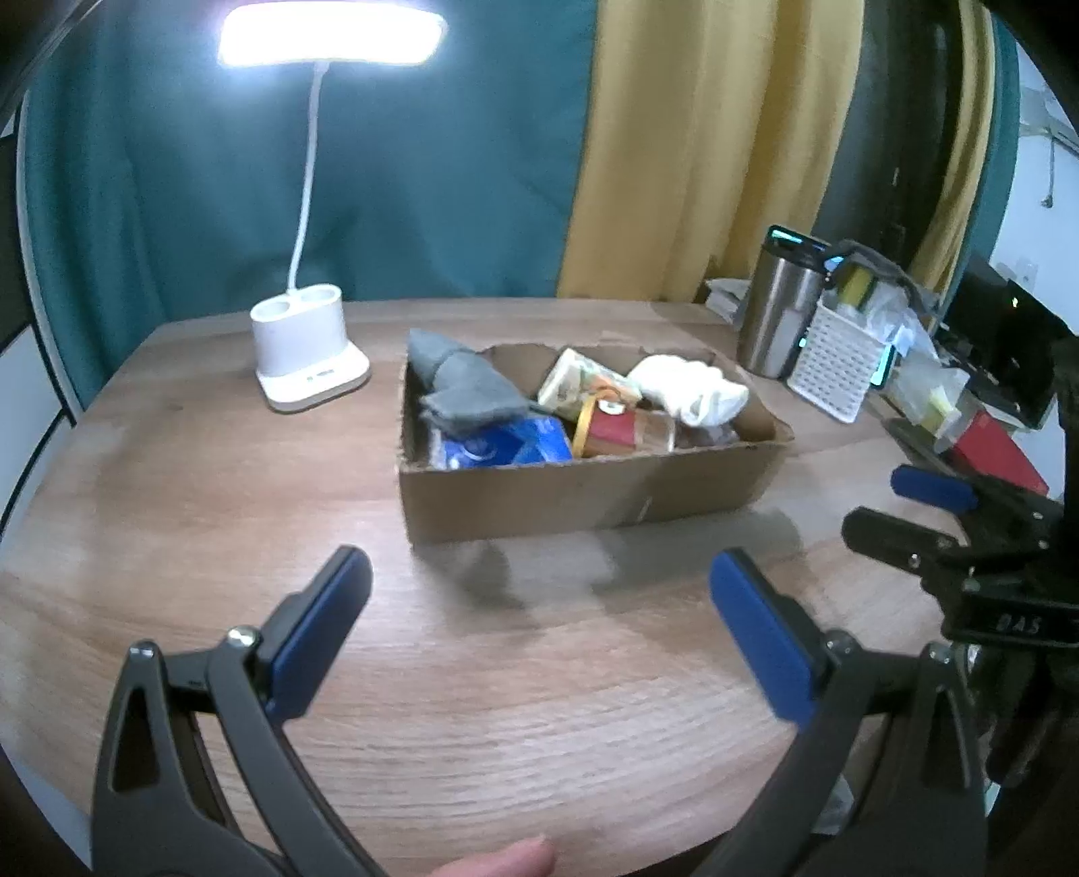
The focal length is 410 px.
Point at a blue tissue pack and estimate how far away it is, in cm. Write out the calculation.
Location: (530, 440)
Endpoints: (442, 448), (566, 437)
Apparent span = √((566 - 442)² + (448 - 437)²) = 124 px
True span ≈ 7.3 cm
Distance from the camera = focal length · true span / apparent span = 410 · 7.3 / 124 = 24.1 cm
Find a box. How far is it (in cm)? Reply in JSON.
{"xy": [601, 491], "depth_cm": 22.5}
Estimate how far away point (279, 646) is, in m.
0.061
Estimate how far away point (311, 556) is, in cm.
21.4
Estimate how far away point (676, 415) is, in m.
0.264
